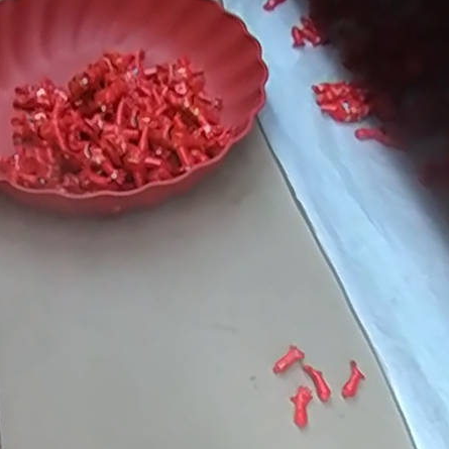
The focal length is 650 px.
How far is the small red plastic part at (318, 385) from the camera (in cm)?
38.0
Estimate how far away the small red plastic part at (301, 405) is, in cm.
37.3
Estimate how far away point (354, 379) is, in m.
0.380
